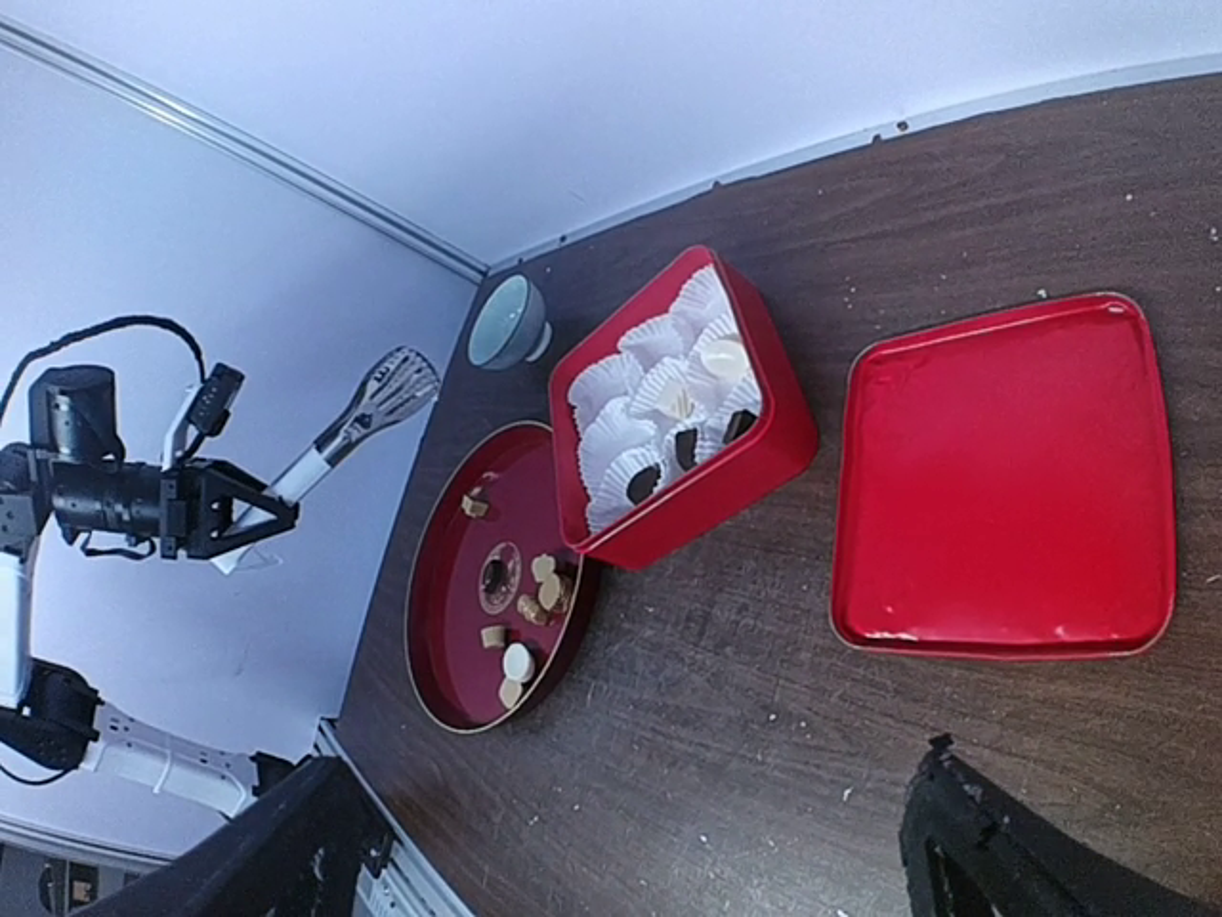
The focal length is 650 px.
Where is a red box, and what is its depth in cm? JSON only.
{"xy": [774, 453], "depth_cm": 37.9}
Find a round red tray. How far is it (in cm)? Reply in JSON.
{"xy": [455, 673], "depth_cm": 60.7}
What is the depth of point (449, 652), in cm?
63.0
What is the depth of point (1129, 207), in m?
0.275
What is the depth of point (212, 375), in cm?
41.7
